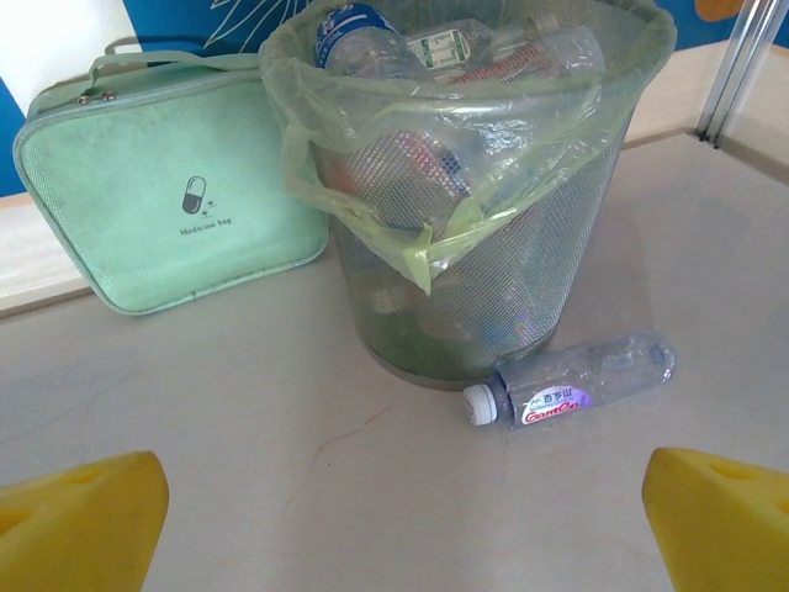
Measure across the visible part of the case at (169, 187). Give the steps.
Real size ~ 23.2 cm
Opposite edges: (132, 71), (203, 294)
Size in pixels = sqrt((203 - 132)**2 + (294 - 71)**2) = 234 px
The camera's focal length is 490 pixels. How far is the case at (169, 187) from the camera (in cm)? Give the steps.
Distance from the camera = focal length * real size / size in pixels = 490 * 23.2 / 234 = 48.6 cm
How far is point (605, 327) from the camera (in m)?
0.50
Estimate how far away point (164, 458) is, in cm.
41.5
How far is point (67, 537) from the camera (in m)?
0.07
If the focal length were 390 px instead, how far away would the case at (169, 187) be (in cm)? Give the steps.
Distance from the camera = focal length * real size / size in pixels = 390 * 23.2 / 234 = 38.7 cm
